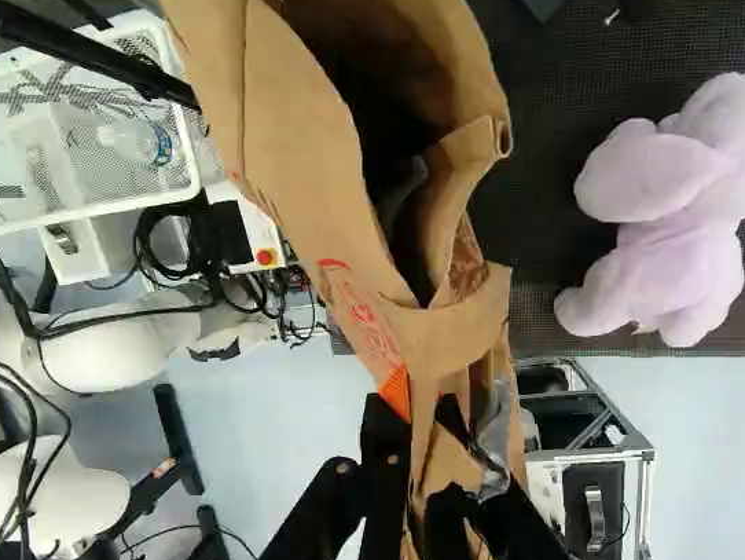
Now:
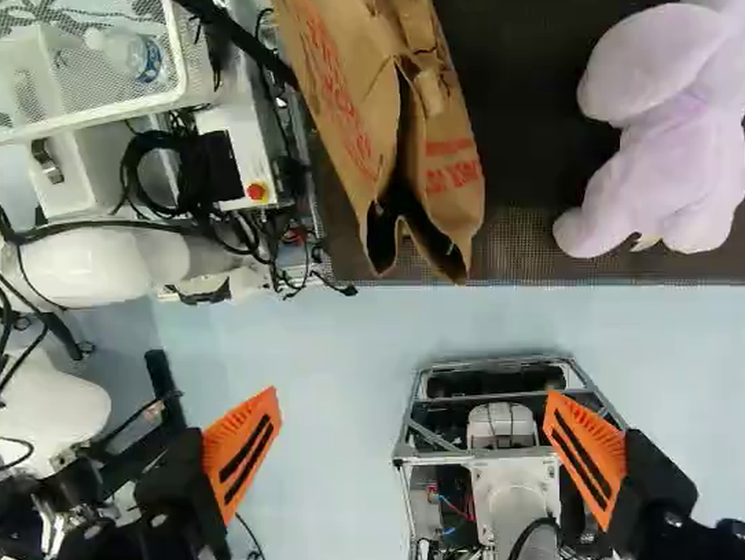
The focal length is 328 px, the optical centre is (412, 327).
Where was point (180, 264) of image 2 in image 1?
[193, 332]
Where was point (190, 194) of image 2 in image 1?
[200, 255]
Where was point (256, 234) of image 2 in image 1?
[263, 289]
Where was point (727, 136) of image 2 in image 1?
[722, 247]
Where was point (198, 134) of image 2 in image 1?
[208, 203]
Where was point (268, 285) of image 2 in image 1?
[276, 336]
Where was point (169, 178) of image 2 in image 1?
[180, 242]
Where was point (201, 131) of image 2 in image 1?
[211, 200]
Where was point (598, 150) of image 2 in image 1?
[596, 234]
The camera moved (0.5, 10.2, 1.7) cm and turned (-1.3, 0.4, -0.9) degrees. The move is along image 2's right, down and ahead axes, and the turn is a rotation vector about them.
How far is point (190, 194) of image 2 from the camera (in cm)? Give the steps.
Match in image 1: (200, 255)
Lens distortion: small
Corrected for the turn = (200, 255) rotated by (1.3, -0.4, 0.9) degrees = (197, 243)
Disparity in y = 243 - 194 = 49 px
Pixels from centre = 243 - 327 = -84 px
Depth = (focal length * move down - pixels from centre * move ahead) / disparity = (328 * 10.2 - (-84) * 1.7) / 49 = (3345.6 - (-142.8)) / 49 = 3488.4 / 49 = 71.2 cm
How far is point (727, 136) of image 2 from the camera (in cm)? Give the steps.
Match in image 1: (722, 247)
Lens distortion: too large to triangulate
Depth by eye ~ 30.4 cm
